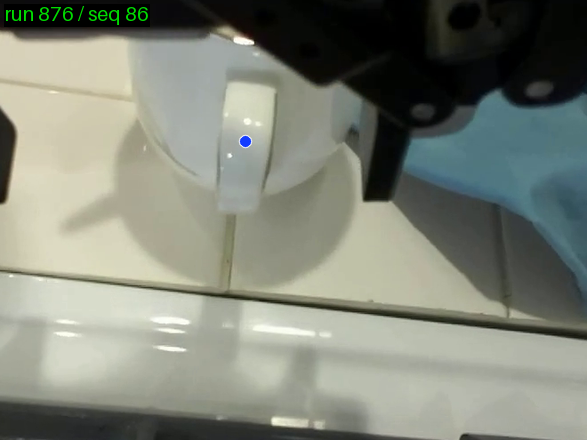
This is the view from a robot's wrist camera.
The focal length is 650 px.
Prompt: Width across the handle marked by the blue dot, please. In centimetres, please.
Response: around 1.3 centimeters

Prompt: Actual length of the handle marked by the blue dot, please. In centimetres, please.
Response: around 3.4 centimeters

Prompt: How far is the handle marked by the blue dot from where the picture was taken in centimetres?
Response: around 16.3 centimeters

